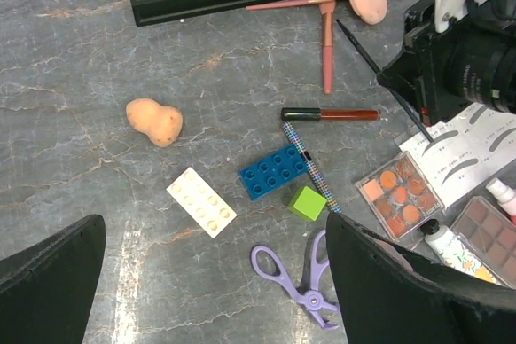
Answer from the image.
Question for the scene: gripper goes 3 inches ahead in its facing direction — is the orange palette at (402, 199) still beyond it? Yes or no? Yes
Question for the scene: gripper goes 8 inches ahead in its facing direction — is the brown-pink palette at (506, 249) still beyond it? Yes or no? No
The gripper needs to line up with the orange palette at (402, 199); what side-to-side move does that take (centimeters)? Right 19.0 centimeters
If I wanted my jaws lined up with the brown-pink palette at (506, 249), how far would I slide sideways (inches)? Right 11.8 inches
